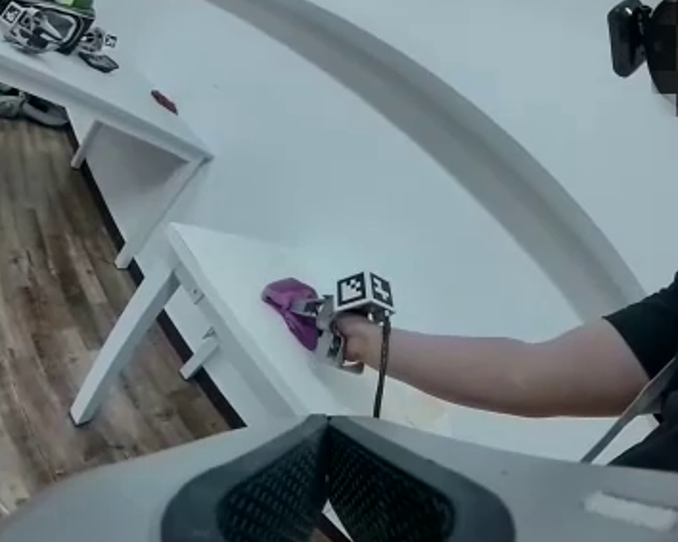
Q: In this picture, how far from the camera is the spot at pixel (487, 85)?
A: about 72.7 cm
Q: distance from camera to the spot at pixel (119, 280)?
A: about 116.1 cm
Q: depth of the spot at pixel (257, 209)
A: about 106.9 cm
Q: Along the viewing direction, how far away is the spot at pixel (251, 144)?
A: about 107.9 cm
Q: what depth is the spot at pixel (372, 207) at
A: about 96.2 cm
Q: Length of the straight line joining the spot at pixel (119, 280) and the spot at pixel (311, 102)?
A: about 116.9 cm
